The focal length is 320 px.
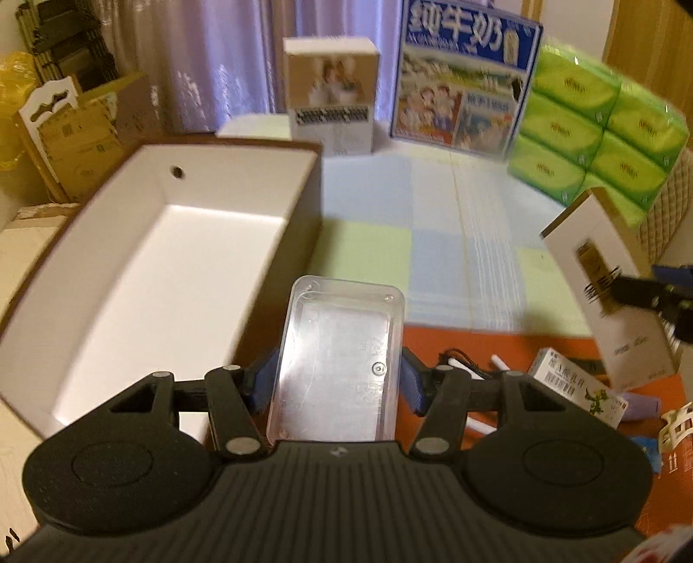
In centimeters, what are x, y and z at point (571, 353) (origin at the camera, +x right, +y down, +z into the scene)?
(26.8, 9.0, 29.2)

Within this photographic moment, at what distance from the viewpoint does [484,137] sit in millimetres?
498

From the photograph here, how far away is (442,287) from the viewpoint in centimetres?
35.0

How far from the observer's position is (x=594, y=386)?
0.737ft

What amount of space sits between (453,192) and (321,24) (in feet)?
3.65

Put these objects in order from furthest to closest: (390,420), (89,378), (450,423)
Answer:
(89,378)
(390,420)
(450,423)

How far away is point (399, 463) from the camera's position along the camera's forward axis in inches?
2.15

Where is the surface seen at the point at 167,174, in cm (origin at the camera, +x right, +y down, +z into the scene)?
(-23.0, -13.5, 37.8)

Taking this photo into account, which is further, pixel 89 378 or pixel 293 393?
pixel 89 378

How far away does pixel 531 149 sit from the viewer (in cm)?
43.4

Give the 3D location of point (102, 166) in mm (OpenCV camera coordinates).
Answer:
(-798, -367, 833)

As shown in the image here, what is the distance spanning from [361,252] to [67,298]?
1.142 feet

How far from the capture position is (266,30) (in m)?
1.06

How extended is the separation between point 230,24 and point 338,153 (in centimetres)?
116.8

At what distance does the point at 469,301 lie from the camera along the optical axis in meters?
0.34

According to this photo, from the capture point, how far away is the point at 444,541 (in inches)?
1.37

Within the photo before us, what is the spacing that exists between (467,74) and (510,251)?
0.29 meters

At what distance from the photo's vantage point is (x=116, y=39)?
103.1cm

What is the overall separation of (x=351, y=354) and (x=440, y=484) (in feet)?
0.30

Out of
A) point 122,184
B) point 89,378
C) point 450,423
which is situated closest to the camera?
point 450,423

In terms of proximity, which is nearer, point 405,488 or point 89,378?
point 405,488

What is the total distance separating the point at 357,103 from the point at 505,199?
274mm

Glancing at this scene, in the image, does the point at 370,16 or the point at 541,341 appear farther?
the point at 370,16
